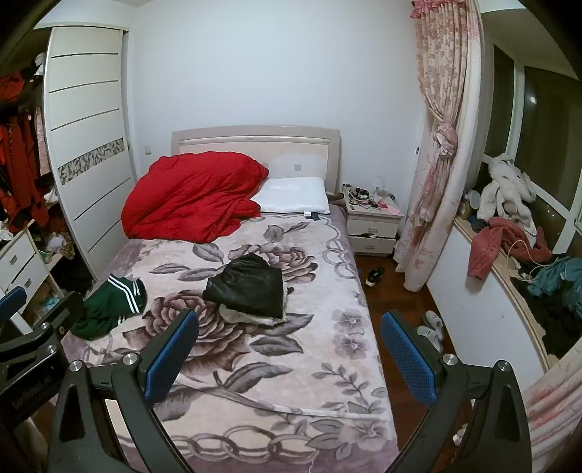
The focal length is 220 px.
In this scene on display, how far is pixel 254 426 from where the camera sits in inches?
19.97

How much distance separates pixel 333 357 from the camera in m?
0.72

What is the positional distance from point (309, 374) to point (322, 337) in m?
0.16

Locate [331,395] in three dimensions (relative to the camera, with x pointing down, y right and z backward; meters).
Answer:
(0.488, 0.119, -0.608)

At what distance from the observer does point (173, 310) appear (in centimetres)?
82.1

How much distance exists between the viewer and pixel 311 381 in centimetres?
64.6

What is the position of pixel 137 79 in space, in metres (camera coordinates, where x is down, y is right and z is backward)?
(-1.316, -1.257, -1.106)

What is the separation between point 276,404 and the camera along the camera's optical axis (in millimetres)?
576

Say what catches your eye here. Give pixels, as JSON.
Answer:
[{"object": "black garment", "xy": [249, 287]}, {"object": "green striped garment", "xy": [109, 302]}]

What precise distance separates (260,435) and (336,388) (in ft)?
0.96

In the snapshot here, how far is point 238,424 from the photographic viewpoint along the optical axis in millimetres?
505

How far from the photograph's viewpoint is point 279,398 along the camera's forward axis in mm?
591

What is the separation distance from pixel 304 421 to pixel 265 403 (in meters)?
0.13

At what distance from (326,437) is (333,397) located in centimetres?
14.4

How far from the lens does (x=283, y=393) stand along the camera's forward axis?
608 millimetres
